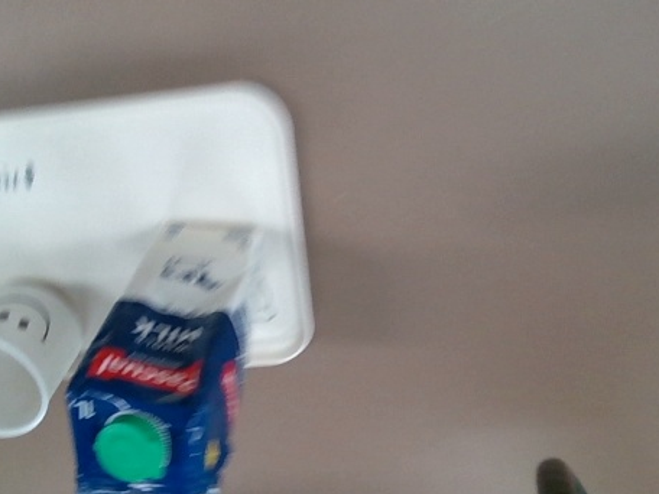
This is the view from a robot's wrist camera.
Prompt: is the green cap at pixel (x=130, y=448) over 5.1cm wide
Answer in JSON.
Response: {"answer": false}

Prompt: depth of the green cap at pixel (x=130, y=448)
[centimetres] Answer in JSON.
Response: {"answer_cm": 26.0}

